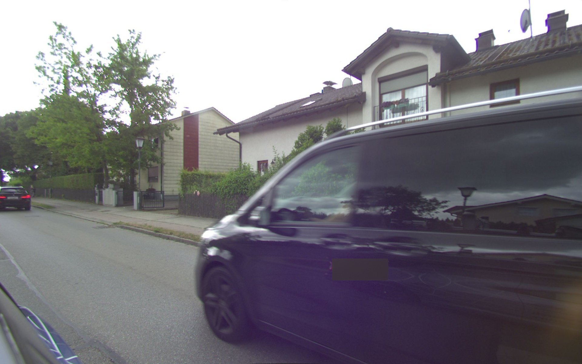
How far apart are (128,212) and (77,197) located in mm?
13047

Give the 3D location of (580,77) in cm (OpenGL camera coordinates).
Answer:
(134, 46, -138)

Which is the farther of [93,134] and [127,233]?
[93,134]

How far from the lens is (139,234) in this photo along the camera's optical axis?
952 cm

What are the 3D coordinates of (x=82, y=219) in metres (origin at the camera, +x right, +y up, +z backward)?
(-9.37, -1.73, -13.92)

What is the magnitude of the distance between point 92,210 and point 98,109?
969cm

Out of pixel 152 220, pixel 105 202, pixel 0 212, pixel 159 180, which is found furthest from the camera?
pixel 159 180

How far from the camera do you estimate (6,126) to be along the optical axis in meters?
46.0

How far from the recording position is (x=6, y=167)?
43779mm

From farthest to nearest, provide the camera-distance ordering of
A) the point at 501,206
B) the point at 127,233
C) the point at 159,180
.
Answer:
the point at 159,180
the point at 127,233
the point at 501,206

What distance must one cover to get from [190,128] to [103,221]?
620 inches

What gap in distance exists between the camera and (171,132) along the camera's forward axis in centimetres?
2630

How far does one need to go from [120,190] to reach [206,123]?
417 inches

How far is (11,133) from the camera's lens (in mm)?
39148

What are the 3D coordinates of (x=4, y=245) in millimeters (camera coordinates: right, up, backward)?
(-7070, -1565, -7584)

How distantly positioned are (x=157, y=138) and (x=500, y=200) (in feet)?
92.8

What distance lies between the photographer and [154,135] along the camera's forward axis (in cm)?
2445

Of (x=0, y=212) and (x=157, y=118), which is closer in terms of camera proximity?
(x=0, y=212)

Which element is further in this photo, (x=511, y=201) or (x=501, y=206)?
(x=501, y=206)

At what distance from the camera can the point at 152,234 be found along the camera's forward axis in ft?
30.2

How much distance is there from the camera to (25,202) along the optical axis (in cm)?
1760

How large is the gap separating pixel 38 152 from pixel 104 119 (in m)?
23.3

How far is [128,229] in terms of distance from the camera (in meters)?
10.4
